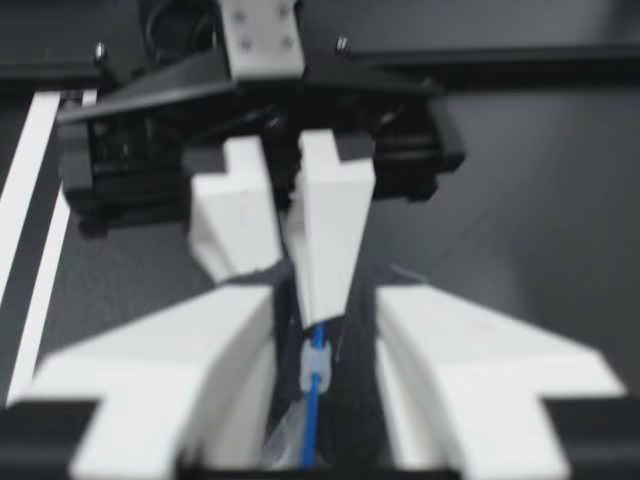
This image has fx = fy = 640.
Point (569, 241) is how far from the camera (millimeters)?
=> 419 mm
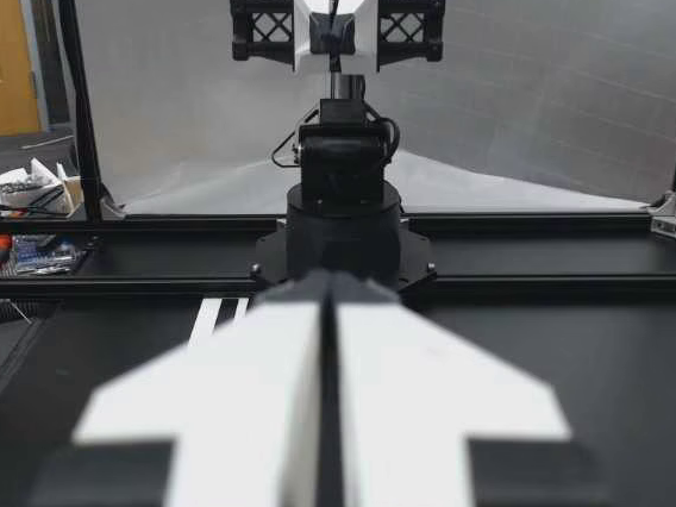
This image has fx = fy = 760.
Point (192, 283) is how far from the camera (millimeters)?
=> 782 mm
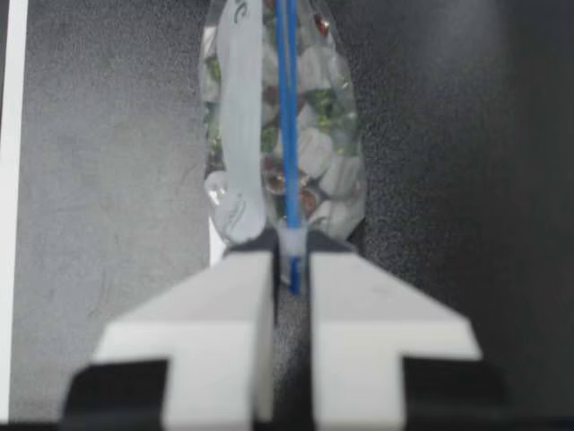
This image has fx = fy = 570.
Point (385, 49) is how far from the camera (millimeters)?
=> 313 mm
